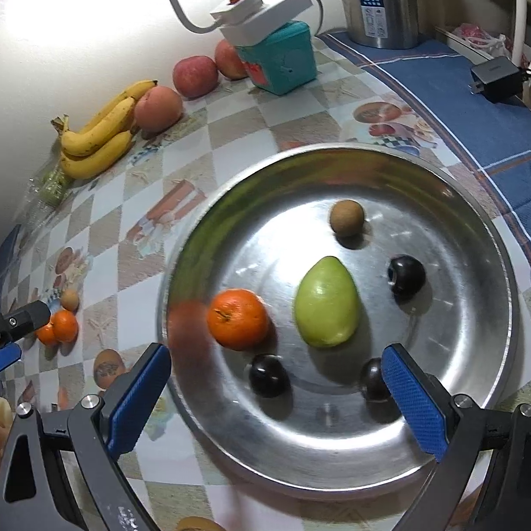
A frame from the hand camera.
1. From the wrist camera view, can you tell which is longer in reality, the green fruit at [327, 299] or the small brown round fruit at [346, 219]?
The green fruit.
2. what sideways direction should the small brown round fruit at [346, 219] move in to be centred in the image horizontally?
Left.
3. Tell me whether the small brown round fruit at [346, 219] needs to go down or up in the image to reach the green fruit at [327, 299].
Down.
